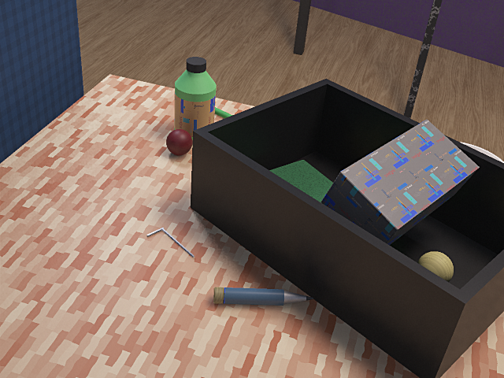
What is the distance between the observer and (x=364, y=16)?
3.775m

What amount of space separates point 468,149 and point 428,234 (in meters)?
0.125

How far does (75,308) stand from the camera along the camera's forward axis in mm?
667

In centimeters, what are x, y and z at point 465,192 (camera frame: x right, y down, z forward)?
(27.9, 0.5, 80.1)

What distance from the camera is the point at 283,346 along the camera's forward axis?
648 mm

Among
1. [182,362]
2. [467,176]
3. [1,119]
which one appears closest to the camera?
[182,362]

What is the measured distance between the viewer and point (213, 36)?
134.23 inches

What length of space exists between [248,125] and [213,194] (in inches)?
4.24

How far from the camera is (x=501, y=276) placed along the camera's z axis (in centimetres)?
61.0

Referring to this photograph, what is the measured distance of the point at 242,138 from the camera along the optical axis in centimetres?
81.8

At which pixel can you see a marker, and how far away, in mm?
[256,296], 683 mm

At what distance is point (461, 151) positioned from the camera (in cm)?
75.5

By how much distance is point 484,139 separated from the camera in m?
2.712

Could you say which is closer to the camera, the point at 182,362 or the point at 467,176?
the point at 182,362

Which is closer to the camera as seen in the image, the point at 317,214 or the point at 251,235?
the point at 317,214

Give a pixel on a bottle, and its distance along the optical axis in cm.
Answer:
[194, 97], 91.1 cm

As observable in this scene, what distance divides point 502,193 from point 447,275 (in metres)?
0.136

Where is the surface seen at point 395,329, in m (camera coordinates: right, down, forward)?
(0.148, 0.145, 0.630)

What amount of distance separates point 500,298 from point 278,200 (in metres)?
0.263
